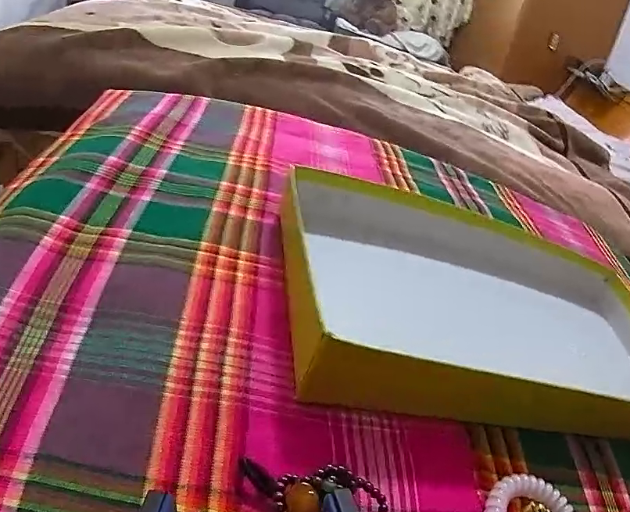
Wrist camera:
How far does the spot at 534,186 sit from the amber bead at 302,498? (Unit: inches) 35.3
is the camera less than 14 in away from the plaid cloth at 72,332
True or false? True.
From the camera, how far is the spot at 105,93? (Unit: inches) 17.1
Which lies at a shorter distance from the camera: the spot at 252,339 or the amber bead at 302,498? amber bead at 302,498
